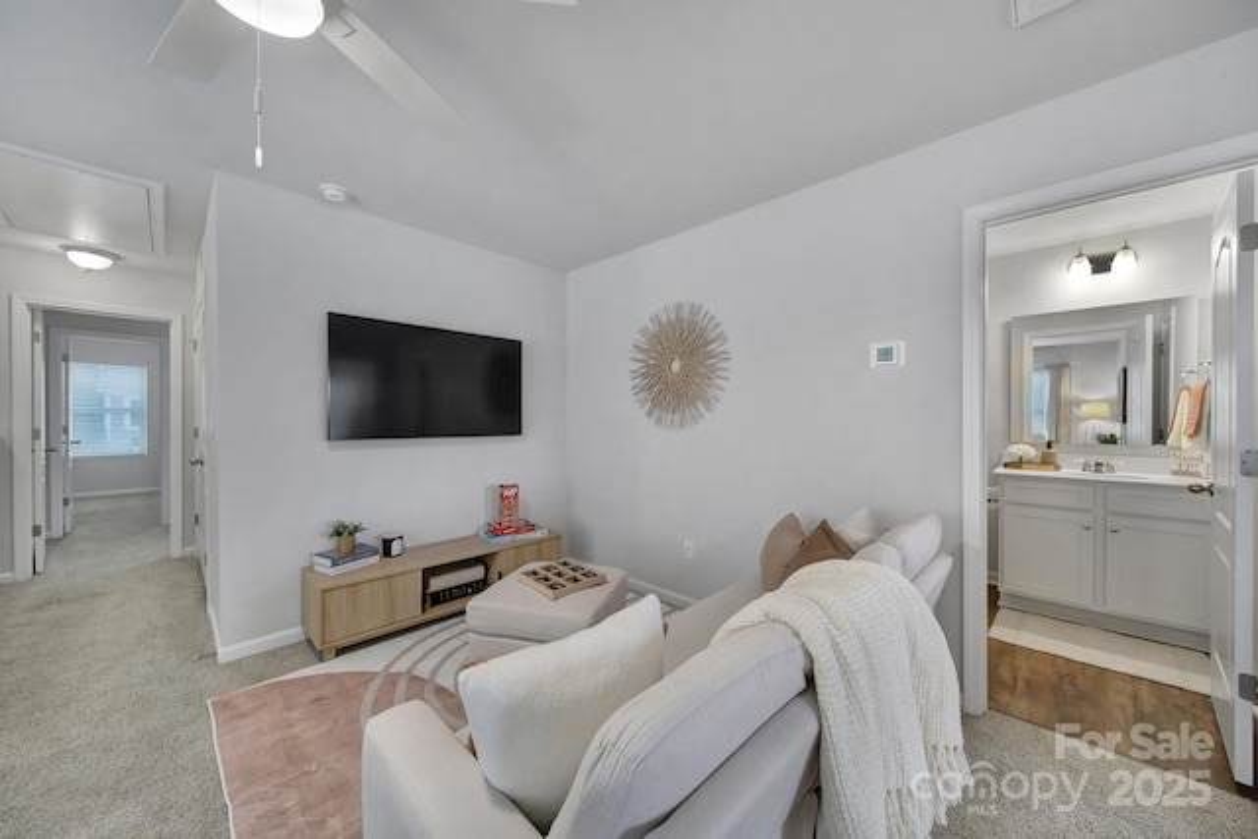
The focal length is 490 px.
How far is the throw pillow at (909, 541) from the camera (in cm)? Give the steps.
Opposite edges: (895, 548), (940, 519)
Physical size ≈ 18.5 cm
Apparent size = √((940 − 895)² + (548 − 519)²) = 54 px
Depth = focal length × physical size / apparent size = 490 × 18.5 / 54 = 167.9 cm
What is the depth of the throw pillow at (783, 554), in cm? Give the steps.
Opposite edges: (799, 518), (761, 587)
Physical size ≈ 34.9 cm
Apparent size = √((799 − 761)² + (587 − 518)²) = 79 px
Depth = focal length × physical size / apparent size = 490 × 34.9 / 79 = 216.5 cm
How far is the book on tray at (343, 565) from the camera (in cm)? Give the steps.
Opposite edges: (311, 562), (379, 561)
Physical size ≈ 36.8 cm
Apparent size = √((379 − 311)² + (562 − 561)²) = 68 px
Depth = focal length × physical size / apparent size = 490 × 36.8 / 68 = 265.2 cm
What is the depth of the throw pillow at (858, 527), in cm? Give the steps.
Opposite edges: (841, 538), (874, 516)
Physical size ≈ 16.6 cm
Apparent size = √((874 − 841)² + (538 − 516)²) = 40 px
Depth = focal length × physical size / apparent size = 490 × 16.6 / 40 = 203.4 cm
